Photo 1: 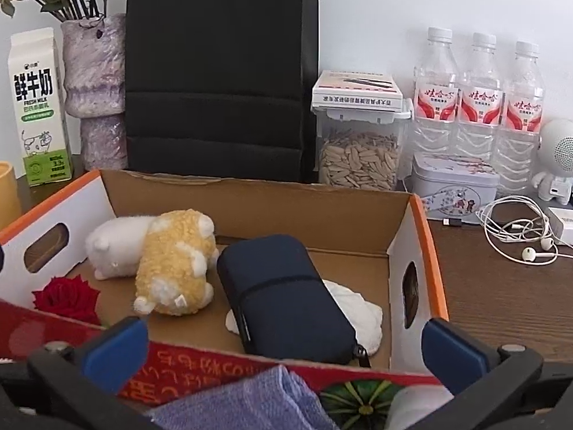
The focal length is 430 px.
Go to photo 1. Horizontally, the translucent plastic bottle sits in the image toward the right.
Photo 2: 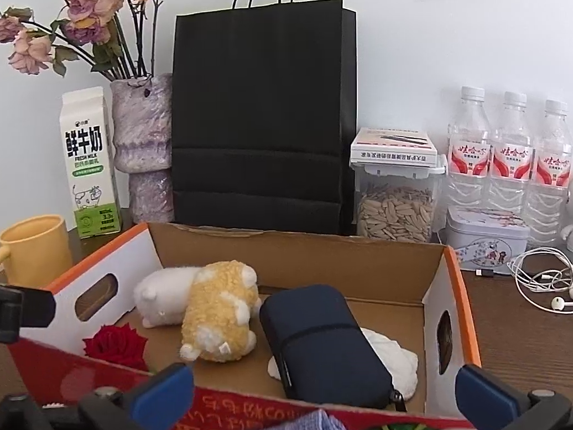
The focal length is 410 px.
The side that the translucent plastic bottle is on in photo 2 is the right.
